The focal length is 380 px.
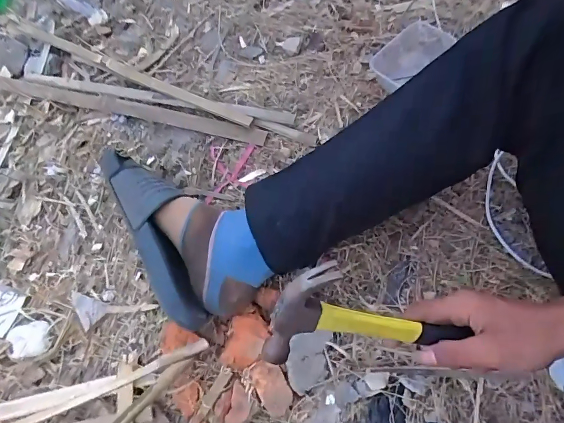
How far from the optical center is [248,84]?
0.612 m

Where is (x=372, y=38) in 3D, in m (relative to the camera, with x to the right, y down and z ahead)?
(0.146, -0.279, 0.611)

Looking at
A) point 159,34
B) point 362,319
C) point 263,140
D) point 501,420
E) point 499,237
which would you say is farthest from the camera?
point 159,34

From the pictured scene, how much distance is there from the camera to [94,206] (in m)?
0.577

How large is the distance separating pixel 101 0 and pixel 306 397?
0.835 metres

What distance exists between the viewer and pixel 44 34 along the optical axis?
0.697m

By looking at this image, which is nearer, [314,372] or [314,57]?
[314,372]

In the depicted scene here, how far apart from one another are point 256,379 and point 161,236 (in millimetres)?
200

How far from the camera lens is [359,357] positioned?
0.434 metres

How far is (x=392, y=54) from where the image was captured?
572mm

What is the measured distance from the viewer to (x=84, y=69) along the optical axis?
0.704 meters

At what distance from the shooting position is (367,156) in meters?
0.441

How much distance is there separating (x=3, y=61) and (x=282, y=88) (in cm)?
52.6

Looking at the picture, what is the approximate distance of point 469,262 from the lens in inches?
18.19

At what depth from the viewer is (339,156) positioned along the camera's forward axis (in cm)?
43.9

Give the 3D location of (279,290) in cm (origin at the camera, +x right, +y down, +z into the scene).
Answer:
(-0.3, 9.9, 47.5)

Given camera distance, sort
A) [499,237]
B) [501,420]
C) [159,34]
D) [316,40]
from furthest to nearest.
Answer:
[159,34]
[316,40]
[499,237]
[501,420]

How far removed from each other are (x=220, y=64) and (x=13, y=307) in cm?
47.9

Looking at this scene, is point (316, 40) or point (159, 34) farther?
point (159, 34)

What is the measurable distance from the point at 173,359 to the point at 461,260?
1.164 ft

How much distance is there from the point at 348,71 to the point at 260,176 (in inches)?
8.93

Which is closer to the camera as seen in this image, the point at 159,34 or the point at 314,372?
the point at 314,372

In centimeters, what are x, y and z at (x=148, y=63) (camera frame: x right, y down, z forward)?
(-23.8, -26.4, 67.6)
